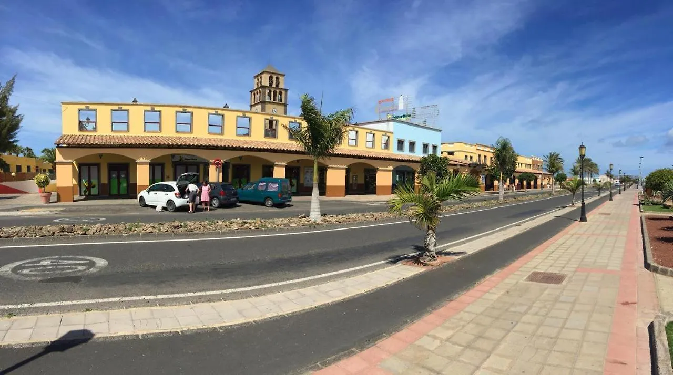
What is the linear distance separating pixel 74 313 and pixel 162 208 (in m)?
15.2

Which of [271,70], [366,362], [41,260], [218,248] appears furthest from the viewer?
[271,70]

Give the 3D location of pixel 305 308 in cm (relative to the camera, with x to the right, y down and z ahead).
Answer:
(-50, 193, 565)

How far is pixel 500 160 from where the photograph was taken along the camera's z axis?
35375mm

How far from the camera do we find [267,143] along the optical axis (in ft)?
98.9

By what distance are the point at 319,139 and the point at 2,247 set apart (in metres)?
11.0

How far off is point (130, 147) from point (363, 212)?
16.7 m

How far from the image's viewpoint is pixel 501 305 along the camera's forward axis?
228 inches

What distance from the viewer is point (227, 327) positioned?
15.7 feet

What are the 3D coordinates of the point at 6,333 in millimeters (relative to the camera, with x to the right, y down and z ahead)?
(-3989, 1767, 4277)

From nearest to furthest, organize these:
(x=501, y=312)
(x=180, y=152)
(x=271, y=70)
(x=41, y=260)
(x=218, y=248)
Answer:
(x=501, y=312)
(x=41, y=260)
(x=218, y=248)
(x=180, y=152)
(x=271, y=70)

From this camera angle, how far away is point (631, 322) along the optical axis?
491cm

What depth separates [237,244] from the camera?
10.3 meters

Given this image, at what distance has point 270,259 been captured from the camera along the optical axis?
28.9 ft

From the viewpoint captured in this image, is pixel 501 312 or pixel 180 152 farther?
pixel 180 152

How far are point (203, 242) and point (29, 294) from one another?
4.85 m

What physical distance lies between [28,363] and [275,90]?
63937 mm

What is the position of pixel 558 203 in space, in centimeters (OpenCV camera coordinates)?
(2111, 153, 3375)

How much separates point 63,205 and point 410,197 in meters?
21.8

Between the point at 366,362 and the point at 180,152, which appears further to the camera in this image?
the point at 180,152

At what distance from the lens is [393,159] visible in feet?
127

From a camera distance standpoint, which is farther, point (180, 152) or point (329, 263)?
point (180, 152)

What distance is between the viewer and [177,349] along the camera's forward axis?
4.14 metres
